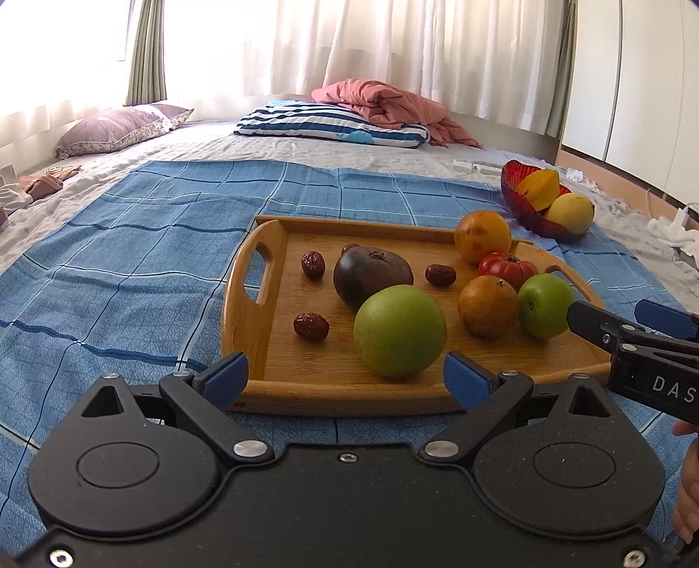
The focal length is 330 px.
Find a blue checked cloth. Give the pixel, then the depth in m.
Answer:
[131,245], 0.335 m

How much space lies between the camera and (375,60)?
1.399 metres

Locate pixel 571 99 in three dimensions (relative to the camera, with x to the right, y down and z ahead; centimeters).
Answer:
(121.3, -95.4, 126.4)

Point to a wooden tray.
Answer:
(280, 376)

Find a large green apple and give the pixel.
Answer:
[400, 330]

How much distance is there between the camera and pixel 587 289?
0.291m

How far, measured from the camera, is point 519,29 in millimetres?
1248

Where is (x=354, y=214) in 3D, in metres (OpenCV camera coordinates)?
(0.009, -0.088, 0.465)

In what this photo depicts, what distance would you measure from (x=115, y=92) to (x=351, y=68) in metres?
1.195

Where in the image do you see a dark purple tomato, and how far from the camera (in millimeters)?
(371, 273), 247 millimeters

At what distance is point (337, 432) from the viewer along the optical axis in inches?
7.02

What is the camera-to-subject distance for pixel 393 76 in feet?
4.801

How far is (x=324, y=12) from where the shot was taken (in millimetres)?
1230

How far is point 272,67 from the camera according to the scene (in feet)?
4.481

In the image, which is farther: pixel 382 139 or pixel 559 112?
pixel 559 112

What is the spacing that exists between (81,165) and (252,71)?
102.2 cm

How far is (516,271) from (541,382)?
12.3 centimetres

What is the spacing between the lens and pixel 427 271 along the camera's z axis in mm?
313

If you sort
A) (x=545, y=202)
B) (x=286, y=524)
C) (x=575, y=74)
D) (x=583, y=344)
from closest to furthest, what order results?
(x=286, y=524) < (x=583, y=344) < (x=545, y=202) < (x=575, y=74)

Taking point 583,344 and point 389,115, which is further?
point 389,115

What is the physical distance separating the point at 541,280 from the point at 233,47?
1718mm
